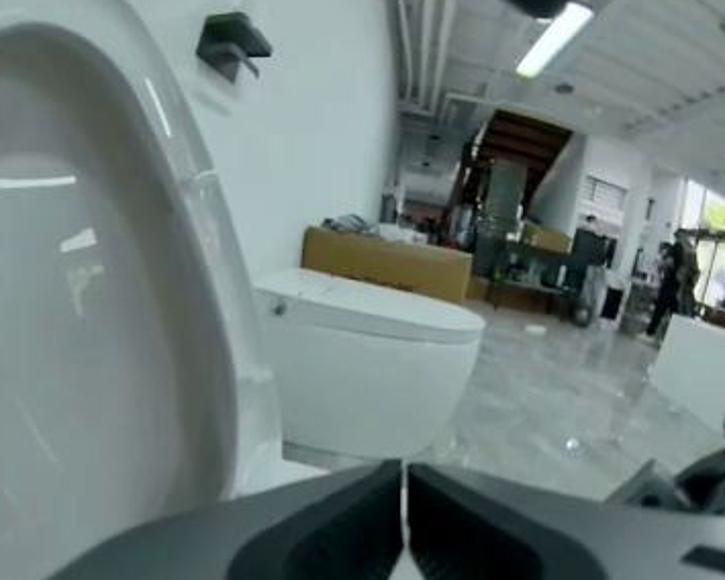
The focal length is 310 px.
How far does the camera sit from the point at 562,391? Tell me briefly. It's roughly 1.46 metres from the lens.
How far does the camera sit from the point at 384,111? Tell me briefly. It's roughly 2.92 metres from the lens.
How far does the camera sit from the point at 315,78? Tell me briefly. It's roughly 1.17 metres from the lens.
